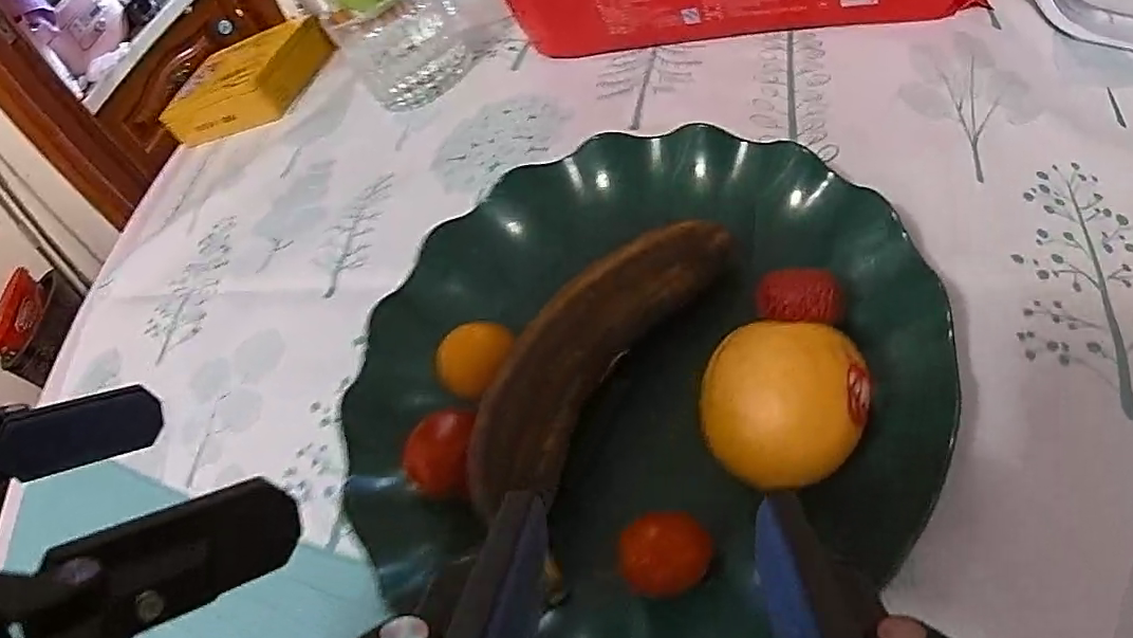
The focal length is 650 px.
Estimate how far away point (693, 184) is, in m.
0.28
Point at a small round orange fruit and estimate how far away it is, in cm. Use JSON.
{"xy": [474, 350], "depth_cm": 24.4}
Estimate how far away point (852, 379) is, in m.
0.18
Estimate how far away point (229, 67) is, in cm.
48.6
